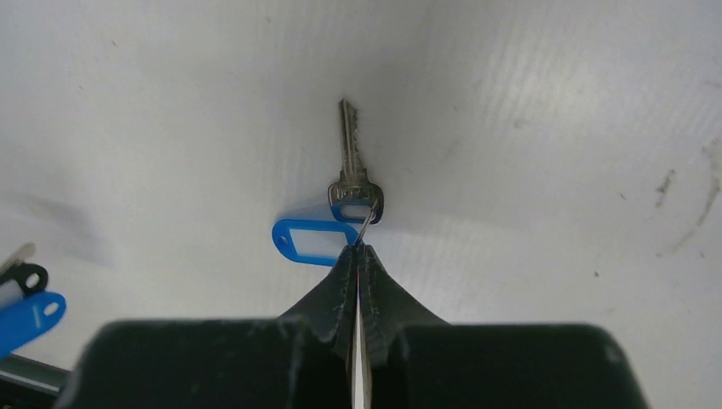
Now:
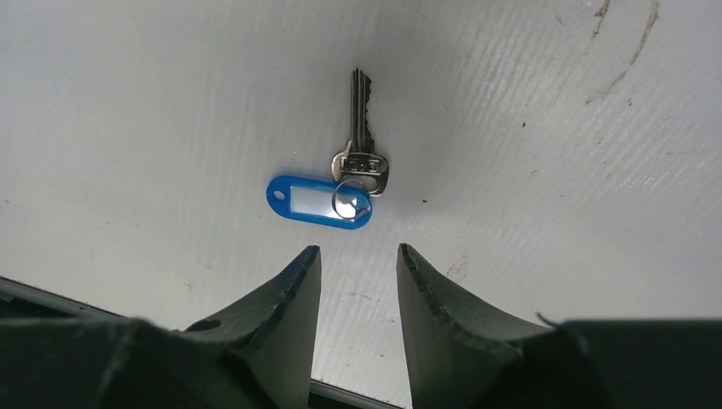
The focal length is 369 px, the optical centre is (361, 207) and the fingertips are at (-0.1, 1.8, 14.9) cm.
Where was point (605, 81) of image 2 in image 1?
[674, 238]
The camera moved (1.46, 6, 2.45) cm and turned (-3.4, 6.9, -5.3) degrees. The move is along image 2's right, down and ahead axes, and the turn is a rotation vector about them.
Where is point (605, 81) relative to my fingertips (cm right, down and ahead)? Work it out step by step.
Match in image 1: (674, 238)
Lens distortion: small
With the camera's turn undone = (674, 238) rotated by (3.4, -6.9, 5.3) degrees = (600, 239)
Shift in y = 239 - 81 = 158 px
Pixels from centre = 239 - 207 = 32 px
Depth = (focal length · move down - pixels from centre · move ahead) / shift = (369 · 6 - 32 · 2.45) / 158 = (2214 - 78.4) / 158 = 2135.6 / 158 = 13.5 cm
Right of the camera ≈ 9.1 cm
Down from the camera ≈ -4.7 cm
Offset = (right, down, depth) - fingertips = (9.1, -4.7, 13.5) - (-0.1, 1.8, 14.9) = (9.2, -6.5, -1.4) cm
Would closing now pinch that exact spot? no
